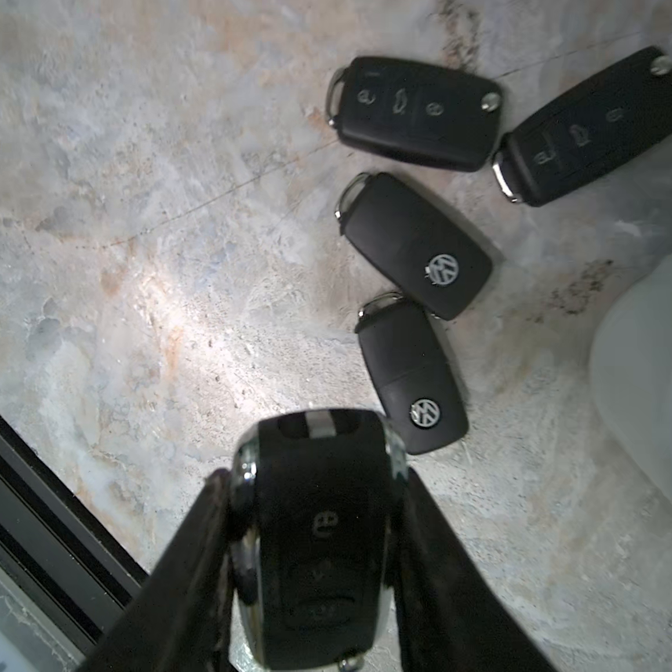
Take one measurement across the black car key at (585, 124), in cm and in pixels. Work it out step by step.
Physical size ≈ 3.5 cm
Edge pixels: (566, 91), (612, 169)
Size in pixels = sqrt((612 - 566)^2 + (169 - 91)^2) = 91 px
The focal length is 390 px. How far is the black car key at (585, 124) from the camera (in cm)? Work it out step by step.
Distance from the camera = focal length * physical size / size in pixels = 390 * 3.5 / 91 = 15.0 cm
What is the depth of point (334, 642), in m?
0.08
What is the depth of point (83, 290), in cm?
19.1
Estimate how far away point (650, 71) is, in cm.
15.5
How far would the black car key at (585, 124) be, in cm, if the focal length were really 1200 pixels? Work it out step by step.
Distance from the camera = focal length * physical size / size in pixels = 1200 * 3.5 / 91 = 46.2 cm
